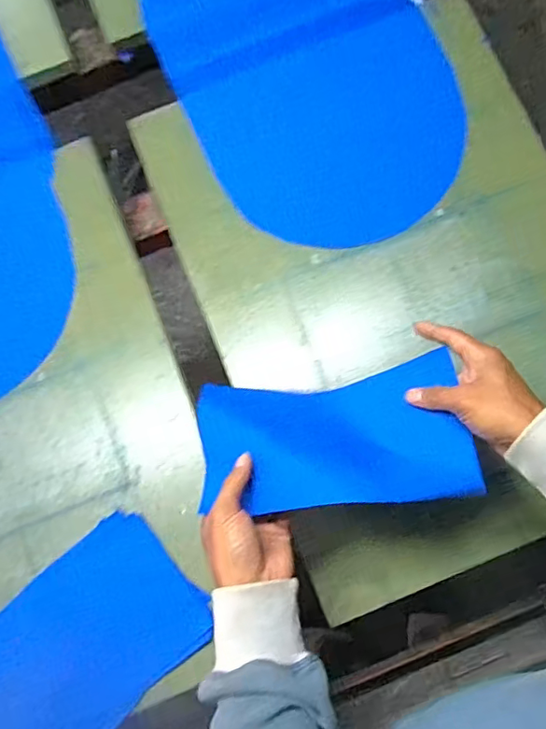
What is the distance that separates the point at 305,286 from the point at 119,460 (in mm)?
288

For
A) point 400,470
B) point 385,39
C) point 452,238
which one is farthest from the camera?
point 385,39

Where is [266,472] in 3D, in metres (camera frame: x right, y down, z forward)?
(-0.005, 0.098, 0.473)

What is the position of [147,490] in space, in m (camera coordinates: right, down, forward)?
(-0.138, 0.143, 0.606)

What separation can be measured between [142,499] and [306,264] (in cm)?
32.5

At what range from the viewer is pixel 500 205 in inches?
24.39

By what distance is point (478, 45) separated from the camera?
68.8 centimetres

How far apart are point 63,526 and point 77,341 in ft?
0.710

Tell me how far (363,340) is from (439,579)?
0.268 m

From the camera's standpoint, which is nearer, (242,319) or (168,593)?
(168,593)

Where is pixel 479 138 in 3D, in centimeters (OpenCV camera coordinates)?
(25.2, -26.8, 67.6)

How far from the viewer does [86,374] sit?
66.1 centimetres

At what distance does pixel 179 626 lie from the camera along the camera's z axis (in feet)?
1.824

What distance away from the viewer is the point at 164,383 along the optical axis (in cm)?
64.0

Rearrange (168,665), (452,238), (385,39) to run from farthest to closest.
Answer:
(385,39) > (452,238) > (168,665)

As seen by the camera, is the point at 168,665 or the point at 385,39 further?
the point at 385,39

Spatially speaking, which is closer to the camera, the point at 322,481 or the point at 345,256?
the point at 322,481

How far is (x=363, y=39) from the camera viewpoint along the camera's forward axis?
744 millimetres

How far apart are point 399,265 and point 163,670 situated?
50.7 cm

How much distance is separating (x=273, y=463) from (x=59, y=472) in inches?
10.85

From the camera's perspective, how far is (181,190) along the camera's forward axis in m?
0.689

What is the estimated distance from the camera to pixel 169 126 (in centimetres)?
69.6

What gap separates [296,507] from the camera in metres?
0.451
